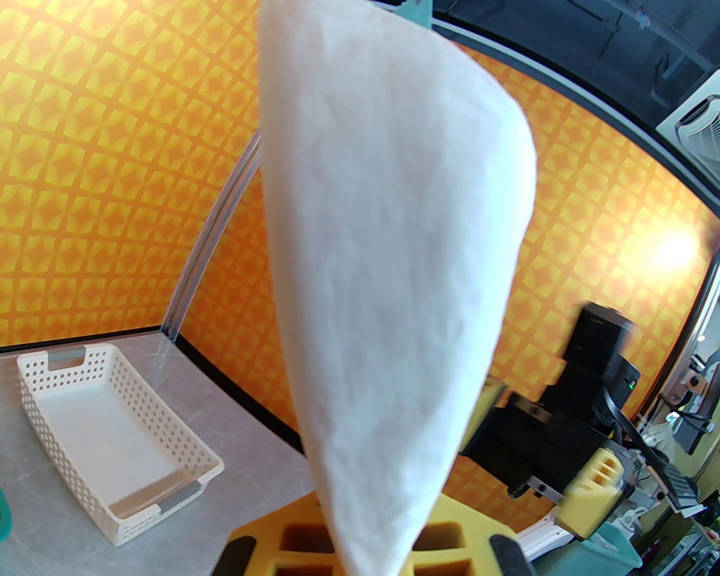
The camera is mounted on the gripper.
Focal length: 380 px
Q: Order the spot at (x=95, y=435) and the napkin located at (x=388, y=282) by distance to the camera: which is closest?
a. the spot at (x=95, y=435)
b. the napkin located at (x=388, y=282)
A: b
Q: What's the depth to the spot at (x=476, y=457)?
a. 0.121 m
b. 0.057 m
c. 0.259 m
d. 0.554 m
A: c
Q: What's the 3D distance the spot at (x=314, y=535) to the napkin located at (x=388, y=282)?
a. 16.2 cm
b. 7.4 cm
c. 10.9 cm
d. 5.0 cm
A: d
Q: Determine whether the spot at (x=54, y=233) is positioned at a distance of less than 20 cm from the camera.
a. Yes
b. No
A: b
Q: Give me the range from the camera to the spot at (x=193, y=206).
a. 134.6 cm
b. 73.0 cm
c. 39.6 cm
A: b
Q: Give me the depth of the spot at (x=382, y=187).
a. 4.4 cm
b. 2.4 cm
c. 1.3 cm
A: a
